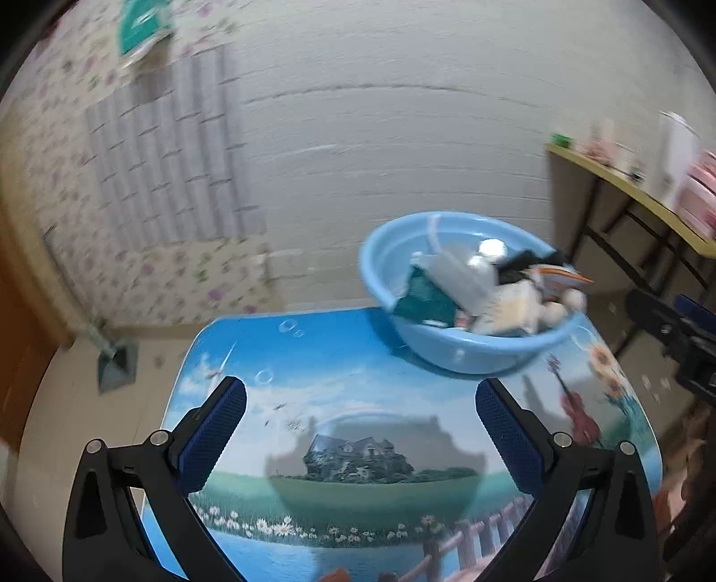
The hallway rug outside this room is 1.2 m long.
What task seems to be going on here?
Possibly sorting or picking out mixed household items.
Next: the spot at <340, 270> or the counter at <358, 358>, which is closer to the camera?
counter at <358, 358>
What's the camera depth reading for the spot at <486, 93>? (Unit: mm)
525
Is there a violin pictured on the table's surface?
Yes, there is.
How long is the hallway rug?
1.2 m
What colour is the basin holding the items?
The basin is light blue.
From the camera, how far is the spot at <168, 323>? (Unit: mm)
1004
